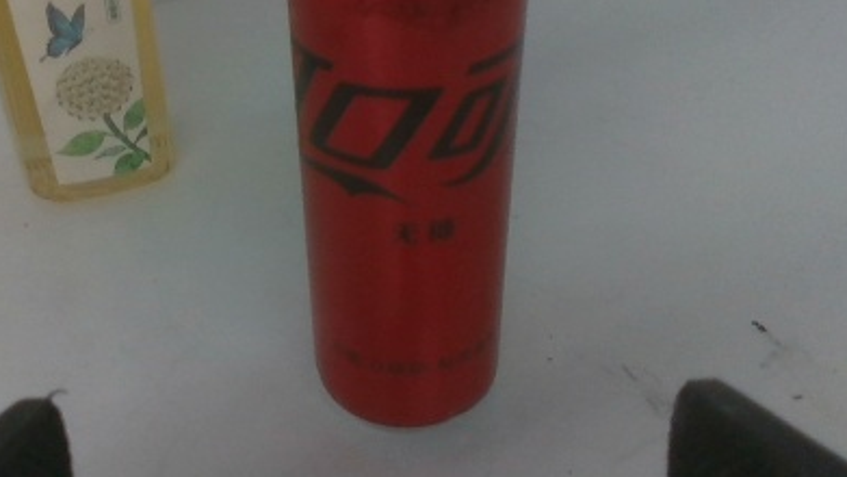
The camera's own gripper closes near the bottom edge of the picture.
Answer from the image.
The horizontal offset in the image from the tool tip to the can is 1.4 centimeters to the right.
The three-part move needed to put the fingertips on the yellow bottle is 10.0 centimeters to the left, 1.2 centimeters up and 25.0 centimeters forward.
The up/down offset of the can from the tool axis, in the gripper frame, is 0.4 centimeters up.
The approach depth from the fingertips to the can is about 11.9 centimeters.
